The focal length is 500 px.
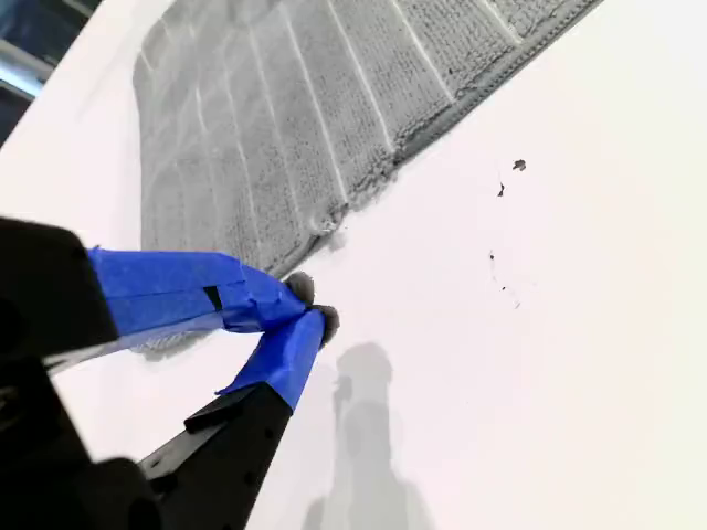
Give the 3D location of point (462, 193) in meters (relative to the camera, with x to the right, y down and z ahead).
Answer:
(0.032, -0.022, 0.153)

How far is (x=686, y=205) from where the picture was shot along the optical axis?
0.11 m

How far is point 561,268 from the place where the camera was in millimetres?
125

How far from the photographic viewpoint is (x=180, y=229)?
0.883 ft

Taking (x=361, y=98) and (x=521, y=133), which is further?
(x=361, y=98)

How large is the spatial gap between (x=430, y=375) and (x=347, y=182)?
0.08 m

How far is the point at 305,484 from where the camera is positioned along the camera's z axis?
158 millimetres

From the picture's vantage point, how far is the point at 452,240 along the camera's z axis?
15.0cm

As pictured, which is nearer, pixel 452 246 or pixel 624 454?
pixel 624 454

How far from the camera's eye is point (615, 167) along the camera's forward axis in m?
0.12

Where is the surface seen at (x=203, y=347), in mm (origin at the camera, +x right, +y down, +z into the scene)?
(-68, 36, 220)

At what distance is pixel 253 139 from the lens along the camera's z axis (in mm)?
248

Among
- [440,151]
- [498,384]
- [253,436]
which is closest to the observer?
[253,436]

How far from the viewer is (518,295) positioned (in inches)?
5.12

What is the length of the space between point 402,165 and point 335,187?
0.03m

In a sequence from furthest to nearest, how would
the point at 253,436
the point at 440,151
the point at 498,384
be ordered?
1. the point at 440,151
2. the point at 498,384
3. the point at 253,436

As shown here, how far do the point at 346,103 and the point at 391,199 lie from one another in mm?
56

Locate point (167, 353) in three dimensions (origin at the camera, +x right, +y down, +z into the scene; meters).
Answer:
(-0.091, 0.043, 0.238)

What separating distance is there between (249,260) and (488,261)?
0.365ft

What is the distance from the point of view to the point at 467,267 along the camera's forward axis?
0.14 metres

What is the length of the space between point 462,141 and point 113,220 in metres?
0.28

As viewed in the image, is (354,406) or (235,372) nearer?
(354,406)

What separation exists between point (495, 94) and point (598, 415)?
0.10 metres
